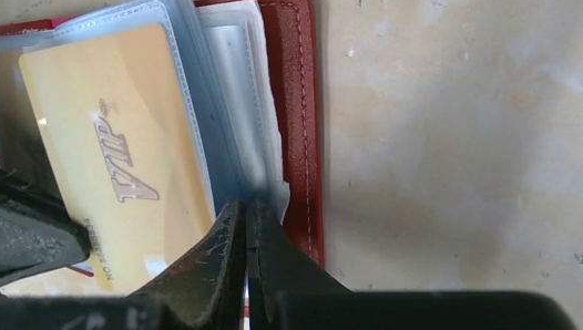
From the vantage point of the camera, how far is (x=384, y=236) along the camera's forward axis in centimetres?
13.8

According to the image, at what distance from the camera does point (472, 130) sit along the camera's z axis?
0.12m

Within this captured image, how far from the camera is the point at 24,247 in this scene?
0.16 metres

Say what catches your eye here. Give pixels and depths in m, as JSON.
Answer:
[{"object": "red card holder", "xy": [300, 115], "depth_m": 0.138}]

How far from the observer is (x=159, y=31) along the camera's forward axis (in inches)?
4.95

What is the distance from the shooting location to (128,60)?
0.13 m

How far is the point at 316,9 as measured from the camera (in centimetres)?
13.2

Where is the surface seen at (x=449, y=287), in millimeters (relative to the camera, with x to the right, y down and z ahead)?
(42, 33, 133)

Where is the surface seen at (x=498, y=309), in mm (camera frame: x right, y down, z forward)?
(14, 10, 35)

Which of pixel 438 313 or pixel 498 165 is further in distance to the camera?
pixel 498 165

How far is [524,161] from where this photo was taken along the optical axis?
0.12 metres

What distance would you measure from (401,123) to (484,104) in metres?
0.02

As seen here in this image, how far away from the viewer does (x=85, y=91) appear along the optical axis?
140 mm

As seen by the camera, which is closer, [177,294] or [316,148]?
[177,294]

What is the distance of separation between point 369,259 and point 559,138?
0.06 metres

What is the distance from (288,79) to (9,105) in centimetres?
12.4

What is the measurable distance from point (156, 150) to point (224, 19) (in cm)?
4.3

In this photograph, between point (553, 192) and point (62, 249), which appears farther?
point (62, 249)
